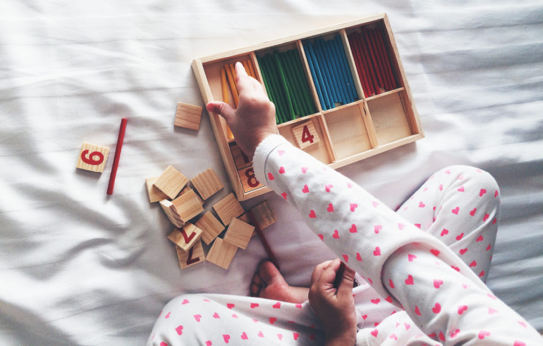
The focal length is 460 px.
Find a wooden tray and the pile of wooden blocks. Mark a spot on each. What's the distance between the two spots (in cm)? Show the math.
Wooden tray: at (327, 124), depth ≈ 53.4 cm
Pile of wooden blocks: at (204, 220), depth ≈ 51.6 cm
Difference in the image plane ≈ 17.7 cm
Depth difference = 53.4 − 51.6 = 1.8 cm
Distance = √(difference in the image plane² + depth difference²) = √(17.7² + 1.8²) = 17.8 cm
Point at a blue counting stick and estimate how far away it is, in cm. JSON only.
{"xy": [314, 75], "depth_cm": 51.3}
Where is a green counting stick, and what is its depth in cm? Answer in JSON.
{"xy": [284, 86], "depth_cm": 50.5}
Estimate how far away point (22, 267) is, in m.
0.47
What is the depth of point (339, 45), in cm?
52.4
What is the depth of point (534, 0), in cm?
62.9
